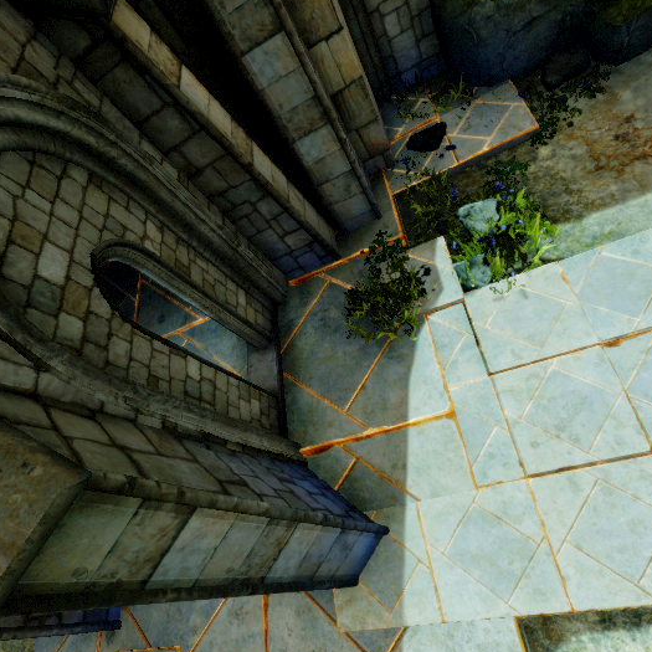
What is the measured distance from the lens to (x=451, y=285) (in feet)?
17.2

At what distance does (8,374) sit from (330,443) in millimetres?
3567

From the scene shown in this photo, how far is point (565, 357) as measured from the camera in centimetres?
425

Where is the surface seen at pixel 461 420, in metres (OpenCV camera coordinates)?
(1.56, 1.09, 4.47)

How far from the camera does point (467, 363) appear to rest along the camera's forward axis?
15.6 ft

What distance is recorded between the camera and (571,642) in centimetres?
340

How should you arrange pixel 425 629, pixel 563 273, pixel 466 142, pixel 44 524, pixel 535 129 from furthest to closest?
pixel 466 142 > pixel 535 129 > pixel 563 273 > pixel 425 629 > pixel 44 524

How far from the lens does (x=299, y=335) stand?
6017mm

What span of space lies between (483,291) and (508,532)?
109 inches

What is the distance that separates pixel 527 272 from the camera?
191 inches

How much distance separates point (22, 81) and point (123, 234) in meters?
1.28

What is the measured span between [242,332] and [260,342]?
412 millimetres

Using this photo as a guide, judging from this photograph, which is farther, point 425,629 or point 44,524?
point 425,629

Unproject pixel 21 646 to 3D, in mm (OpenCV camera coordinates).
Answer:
(-4584, 4845, 5800)

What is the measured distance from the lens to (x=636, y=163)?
507 cm

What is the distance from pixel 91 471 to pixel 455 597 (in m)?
3.66

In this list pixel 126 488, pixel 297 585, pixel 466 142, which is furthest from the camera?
pixel 466 142

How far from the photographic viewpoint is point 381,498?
4.47 m

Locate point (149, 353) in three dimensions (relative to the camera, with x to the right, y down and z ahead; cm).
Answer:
(-162, 26, 369)

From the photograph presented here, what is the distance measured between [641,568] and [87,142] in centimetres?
613

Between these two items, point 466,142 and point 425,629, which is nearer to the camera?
point 425,629

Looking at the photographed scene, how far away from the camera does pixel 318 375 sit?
18.3ft

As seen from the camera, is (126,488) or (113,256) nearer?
(126,488)
